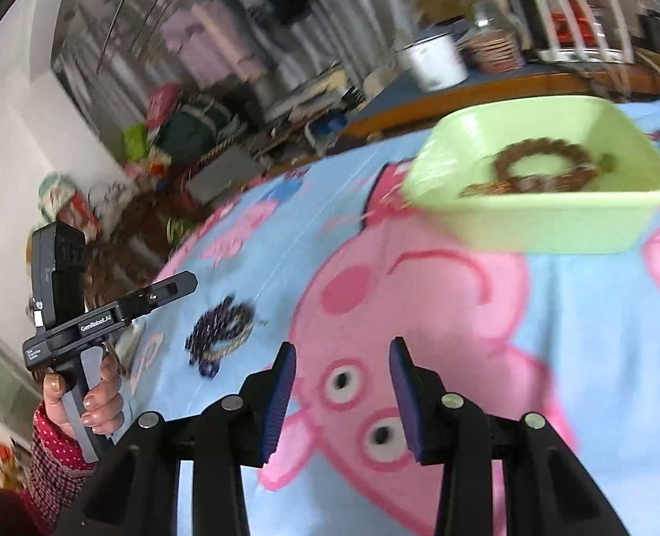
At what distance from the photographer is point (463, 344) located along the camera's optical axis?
13.3 cm

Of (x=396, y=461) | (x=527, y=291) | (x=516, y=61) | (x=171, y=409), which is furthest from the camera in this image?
(x=516, y=61)

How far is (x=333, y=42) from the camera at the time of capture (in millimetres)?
1344

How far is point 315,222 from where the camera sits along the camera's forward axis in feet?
1.071

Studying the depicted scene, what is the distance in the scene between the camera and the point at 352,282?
0.217m

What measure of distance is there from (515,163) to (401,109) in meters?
0.273

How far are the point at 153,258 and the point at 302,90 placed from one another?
5.544 feet

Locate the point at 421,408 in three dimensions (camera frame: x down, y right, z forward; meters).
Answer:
(0.041, 0.027, 0.073)

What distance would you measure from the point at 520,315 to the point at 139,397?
0.410 m

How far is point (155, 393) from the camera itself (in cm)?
26.7

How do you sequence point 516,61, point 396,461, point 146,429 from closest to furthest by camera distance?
point 146,429 → point 396,461 → point 516,61

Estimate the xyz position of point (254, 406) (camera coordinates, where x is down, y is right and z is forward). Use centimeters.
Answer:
(4.1, -2.3, 7.5)

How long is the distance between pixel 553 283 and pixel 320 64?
2.005 m

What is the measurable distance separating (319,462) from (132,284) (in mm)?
2235

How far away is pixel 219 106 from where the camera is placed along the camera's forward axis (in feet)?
6.129

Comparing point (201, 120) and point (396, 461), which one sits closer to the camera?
point (396, 461)

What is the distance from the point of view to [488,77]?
0.318 metres

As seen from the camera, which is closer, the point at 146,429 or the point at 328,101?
the point at 146,429

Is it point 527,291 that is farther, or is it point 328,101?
point 328,101

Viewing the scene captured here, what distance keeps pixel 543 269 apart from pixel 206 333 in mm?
310

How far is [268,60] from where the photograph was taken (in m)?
1.306

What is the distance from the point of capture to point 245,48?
4.281 ft

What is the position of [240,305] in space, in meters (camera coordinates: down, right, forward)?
(0.038, -0.094, 0.287)
